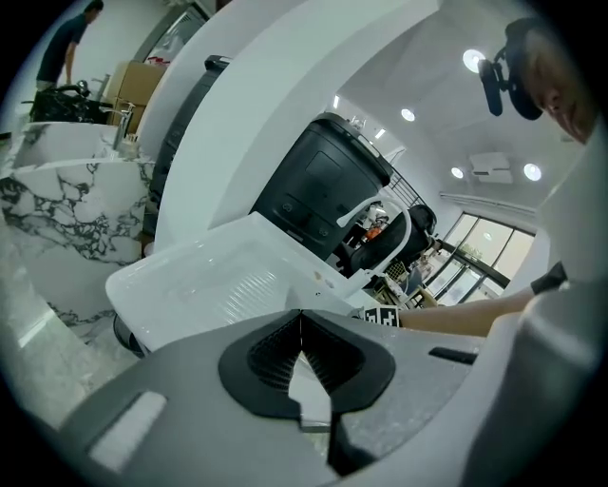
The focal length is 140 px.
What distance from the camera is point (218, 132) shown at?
0.26 meters

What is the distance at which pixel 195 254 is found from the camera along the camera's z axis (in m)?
0.23

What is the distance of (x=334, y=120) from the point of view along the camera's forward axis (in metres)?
0.51

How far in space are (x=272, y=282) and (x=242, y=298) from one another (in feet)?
0.41

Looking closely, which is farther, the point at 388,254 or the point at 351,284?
the point at 388,254

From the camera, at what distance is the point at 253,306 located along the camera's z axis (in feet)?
0.98

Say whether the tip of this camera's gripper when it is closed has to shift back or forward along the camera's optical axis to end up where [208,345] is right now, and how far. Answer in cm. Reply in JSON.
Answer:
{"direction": "back", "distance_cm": 5.8}

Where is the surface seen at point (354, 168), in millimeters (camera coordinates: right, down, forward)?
(262, -354, 651)

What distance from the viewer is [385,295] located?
1307 mm

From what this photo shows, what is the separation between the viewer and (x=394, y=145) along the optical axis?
4.41 metres

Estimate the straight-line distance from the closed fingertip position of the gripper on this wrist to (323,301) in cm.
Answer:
41.8

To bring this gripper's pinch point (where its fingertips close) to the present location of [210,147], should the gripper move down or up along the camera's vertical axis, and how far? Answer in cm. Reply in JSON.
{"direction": "up", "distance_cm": 27.5}

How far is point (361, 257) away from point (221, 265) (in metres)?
1.02

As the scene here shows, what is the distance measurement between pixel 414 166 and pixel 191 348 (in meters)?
7.04

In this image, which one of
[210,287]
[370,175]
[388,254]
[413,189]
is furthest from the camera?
[413,189]

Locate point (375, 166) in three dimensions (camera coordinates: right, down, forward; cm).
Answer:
(37.3, -37.0, 63.8)

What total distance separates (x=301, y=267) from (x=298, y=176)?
435 mm

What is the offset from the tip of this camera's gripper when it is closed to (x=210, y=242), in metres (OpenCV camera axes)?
(-0.206, -0.048, 0.168)

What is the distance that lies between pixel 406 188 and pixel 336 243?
6319 millimetres

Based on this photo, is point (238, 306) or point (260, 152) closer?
point (238, 306)

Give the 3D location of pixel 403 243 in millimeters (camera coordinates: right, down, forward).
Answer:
(335, 11, 419)

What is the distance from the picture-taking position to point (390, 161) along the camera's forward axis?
4.77m

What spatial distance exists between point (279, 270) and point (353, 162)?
2.008 ft

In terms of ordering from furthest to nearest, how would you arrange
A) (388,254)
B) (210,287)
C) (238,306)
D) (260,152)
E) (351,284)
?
(388,254)
(351,284)
(260,152)
(238,306)
(210,287)

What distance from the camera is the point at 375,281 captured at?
1.11 meters

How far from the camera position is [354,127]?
1.690 ft

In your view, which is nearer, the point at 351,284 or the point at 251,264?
the point at 251,264
